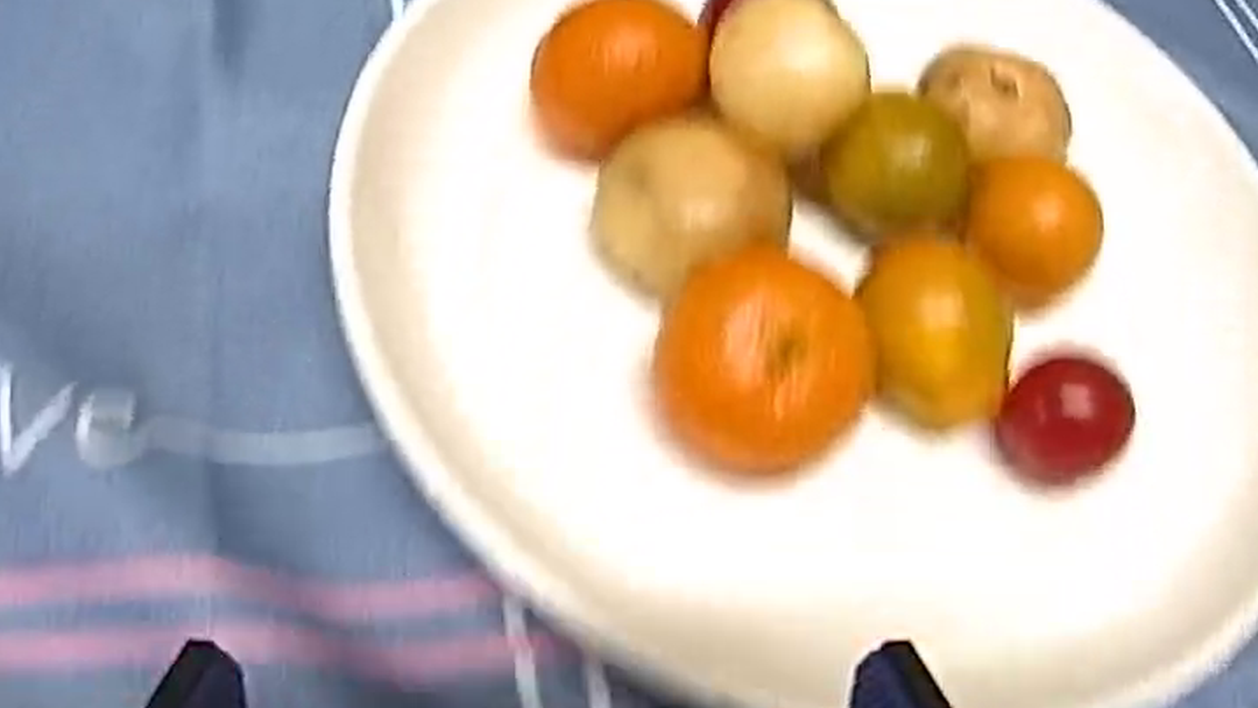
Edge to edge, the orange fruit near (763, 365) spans 1.7 inches.
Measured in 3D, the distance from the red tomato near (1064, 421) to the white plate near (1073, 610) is 1.7 inches.
